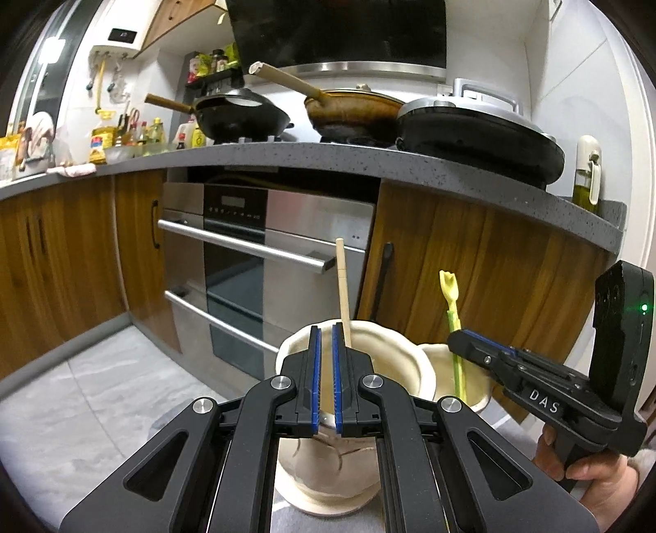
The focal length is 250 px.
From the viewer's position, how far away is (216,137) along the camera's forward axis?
73.9 cm

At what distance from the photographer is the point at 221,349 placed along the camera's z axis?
655 millimetres

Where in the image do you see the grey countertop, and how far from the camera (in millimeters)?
(328, 156), 354 millimeters

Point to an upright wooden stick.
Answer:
(342, 282)

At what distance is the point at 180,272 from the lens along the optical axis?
2.068 feet

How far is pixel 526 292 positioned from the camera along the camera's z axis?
310 millimetres

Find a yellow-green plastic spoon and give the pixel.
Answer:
[448, 282]

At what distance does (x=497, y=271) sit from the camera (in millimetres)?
325

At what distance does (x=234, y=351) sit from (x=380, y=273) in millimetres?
469

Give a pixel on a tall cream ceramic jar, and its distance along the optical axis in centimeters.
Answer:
(409, 368), 13.7 centimeters

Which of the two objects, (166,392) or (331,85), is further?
(331,85)

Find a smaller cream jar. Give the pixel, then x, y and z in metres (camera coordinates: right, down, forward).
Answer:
[475,385], at (0.116, 0.090, 0.160)

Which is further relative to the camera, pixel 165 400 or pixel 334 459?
pixel 165 400

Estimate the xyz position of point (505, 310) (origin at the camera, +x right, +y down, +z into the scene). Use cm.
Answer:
(28.6, 6.5, 33.3)

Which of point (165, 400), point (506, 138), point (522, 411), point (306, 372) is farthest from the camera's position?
point (165, 400)

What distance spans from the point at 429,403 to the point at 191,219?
0.630 meters

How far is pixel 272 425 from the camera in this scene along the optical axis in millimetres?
61

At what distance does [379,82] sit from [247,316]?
3.108 ft

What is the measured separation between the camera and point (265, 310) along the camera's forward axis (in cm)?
53.1

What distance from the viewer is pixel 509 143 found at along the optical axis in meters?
0.229

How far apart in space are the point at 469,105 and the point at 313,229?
1.045ft

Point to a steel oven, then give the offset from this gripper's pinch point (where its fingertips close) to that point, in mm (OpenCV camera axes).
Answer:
[246, 263], offset (-173, -51, 383)

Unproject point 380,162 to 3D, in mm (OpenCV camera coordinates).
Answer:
(73, -153, 327)
